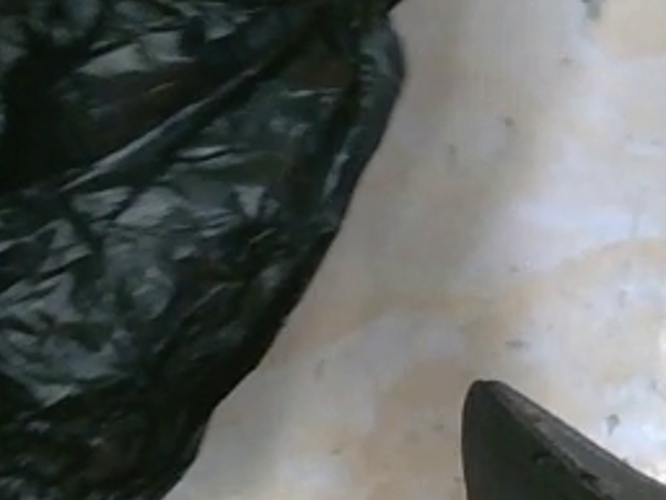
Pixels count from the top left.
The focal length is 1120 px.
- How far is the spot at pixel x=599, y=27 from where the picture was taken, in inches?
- 8.1 in
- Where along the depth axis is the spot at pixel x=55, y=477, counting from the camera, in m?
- 0.179 m
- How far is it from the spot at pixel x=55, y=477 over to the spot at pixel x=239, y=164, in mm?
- 59 mm
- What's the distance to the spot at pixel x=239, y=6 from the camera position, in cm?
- 17.5 cm
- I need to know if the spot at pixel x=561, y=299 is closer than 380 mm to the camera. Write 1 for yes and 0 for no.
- 1
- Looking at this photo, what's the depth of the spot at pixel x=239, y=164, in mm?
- 174 mm
